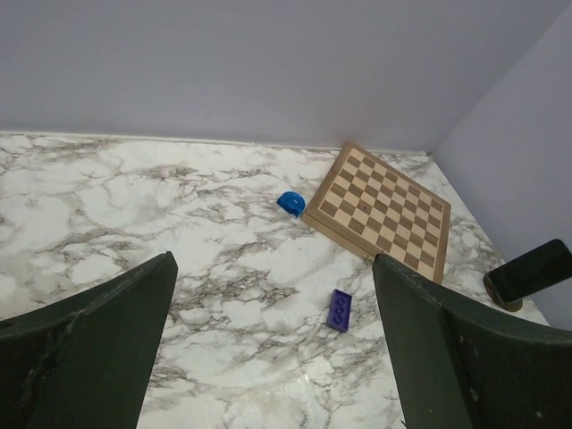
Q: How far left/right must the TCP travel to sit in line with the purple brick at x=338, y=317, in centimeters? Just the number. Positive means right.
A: +8.3
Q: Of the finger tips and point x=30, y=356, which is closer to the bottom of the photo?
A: point x=30, y=356
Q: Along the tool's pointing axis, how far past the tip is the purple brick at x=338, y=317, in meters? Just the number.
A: 0.148
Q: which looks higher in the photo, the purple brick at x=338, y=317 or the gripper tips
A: the gripper tips
